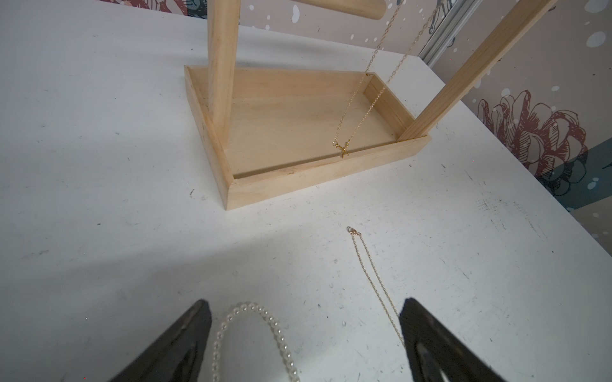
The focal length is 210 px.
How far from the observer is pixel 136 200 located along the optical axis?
6.98 inches

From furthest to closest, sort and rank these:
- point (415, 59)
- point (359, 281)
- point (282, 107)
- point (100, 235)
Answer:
point (415, 59) → point (282, 107) → point (359, 281) → point (100, 235)

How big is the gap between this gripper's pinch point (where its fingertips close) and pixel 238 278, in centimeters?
9.5

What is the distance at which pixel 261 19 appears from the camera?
1.381 ft

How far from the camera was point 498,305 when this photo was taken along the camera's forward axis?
0.805 ft

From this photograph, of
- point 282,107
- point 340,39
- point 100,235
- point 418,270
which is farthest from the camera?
point 340,39

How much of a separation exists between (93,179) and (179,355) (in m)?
0.175

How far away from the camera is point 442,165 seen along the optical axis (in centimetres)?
36.3

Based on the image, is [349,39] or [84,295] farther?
[349,39]

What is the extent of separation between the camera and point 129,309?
14.1 cm

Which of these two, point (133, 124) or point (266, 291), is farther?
point (133, 124)

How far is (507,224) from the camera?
335mm

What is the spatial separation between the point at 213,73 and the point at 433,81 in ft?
1.966

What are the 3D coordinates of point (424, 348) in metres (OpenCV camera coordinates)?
(0.044, 0.056, 0.079)

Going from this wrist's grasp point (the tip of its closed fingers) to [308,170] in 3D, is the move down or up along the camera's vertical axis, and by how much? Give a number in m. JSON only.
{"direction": "up", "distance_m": 0.065}

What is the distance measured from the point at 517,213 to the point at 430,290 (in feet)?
0.891

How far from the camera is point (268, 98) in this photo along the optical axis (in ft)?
0.964

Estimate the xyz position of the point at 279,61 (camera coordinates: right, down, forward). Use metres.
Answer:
(-0.042, -0.199, 0.363)

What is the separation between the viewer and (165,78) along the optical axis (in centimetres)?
25.9

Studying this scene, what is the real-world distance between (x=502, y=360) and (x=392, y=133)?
28.7 centimetres

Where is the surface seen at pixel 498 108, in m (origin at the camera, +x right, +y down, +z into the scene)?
(0.494, -0.186, 0.545)

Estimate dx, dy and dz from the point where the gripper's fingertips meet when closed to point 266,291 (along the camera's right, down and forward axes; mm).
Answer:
(-31, 29, 79)

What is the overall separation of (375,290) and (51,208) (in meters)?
0.267

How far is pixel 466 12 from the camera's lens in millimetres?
569

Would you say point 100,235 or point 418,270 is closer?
point 100,235

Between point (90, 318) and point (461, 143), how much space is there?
55.7cm

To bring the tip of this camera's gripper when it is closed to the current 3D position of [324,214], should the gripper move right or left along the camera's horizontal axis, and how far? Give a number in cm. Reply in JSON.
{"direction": "right", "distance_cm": 2.1}
